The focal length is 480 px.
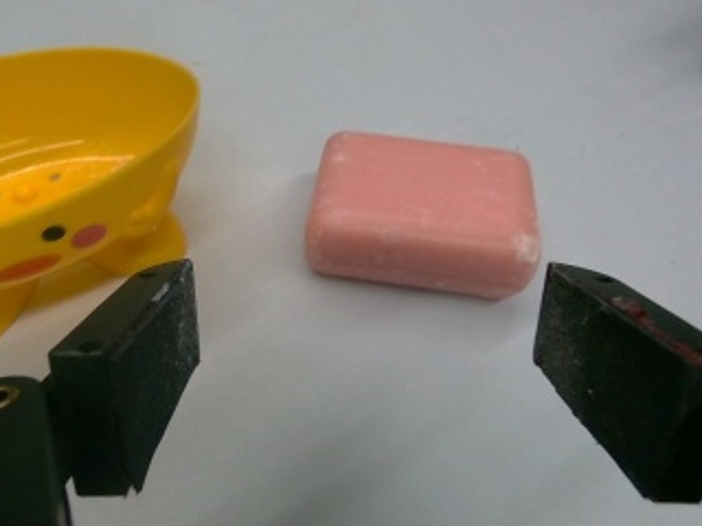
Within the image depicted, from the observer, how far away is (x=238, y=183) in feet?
0.649

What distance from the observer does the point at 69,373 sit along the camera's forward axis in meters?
0.062

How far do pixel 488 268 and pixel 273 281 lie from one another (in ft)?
0.243

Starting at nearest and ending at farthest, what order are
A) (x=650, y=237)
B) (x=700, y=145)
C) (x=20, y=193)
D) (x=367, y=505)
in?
(x=367, y=505) < (x=20, y=193) < (x=650, y=237) < (x=700, y=145)

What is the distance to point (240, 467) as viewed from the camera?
13.5 centimetres

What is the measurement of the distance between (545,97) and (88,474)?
0.839 feet

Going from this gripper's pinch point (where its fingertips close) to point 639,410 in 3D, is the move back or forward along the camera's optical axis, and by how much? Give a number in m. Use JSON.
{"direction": "back", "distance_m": 0.040}

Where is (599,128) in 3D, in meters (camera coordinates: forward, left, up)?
(0.237, -0.120, 0.065)

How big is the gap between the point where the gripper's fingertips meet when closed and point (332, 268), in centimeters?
5.2

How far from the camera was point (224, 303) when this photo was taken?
0.539 feet

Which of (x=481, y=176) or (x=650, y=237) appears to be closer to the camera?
(x=481, y=176)

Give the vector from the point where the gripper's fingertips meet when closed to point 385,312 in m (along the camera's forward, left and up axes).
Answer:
(0.054, -0.009, -0.010)

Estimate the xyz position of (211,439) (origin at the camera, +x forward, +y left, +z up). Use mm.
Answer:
(138, 41, -52)

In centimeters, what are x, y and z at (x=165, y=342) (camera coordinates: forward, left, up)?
(8.0, 3.2, -1.4)

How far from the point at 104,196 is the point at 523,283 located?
0.130m

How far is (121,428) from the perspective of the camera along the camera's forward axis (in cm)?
6.4

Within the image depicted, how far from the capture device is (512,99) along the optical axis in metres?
0.245

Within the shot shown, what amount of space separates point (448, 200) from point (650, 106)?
161mm

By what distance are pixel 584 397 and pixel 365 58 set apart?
220mm

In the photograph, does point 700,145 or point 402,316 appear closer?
point 402,316

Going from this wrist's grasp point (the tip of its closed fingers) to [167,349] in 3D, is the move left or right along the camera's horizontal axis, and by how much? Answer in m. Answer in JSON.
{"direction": "left", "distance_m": 0.034}

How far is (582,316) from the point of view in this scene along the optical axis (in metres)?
0.086

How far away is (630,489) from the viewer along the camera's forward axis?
0.142m

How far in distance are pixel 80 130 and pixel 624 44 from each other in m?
0.292

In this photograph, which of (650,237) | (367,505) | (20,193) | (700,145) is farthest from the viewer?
(700,145)

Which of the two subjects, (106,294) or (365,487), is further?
(106,294)

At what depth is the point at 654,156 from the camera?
9.00 inches
